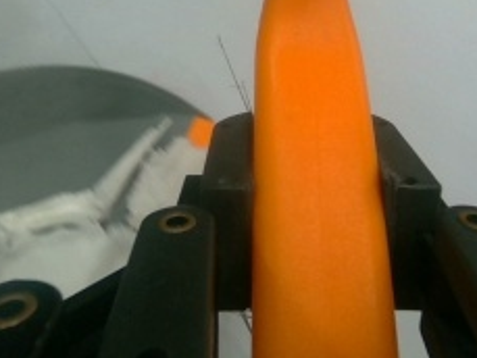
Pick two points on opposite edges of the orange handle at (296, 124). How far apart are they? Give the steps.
Actual size ≈ 2.3 cm
Endpoints: (255, 124), (371, 124)
Size in the image = 371 - 255 = 116 px
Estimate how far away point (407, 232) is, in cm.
7.7
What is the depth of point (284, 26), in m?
0.100
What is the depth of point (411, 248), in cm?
7.7
